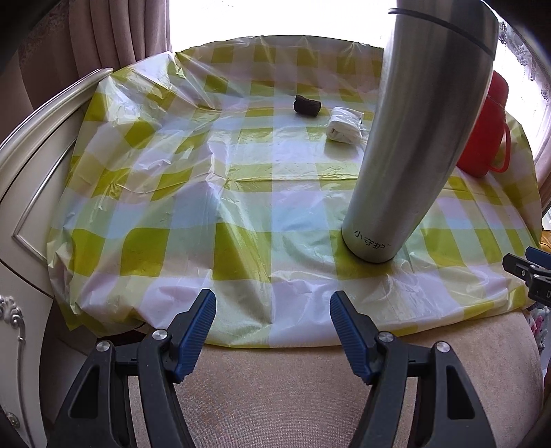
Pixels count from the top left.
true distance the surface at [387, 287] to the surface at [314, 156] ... 196 mm
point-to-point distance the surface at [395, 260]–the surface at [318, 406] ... 147 mm
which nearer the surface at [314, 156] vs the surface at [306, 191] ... the surface at [306, 191]
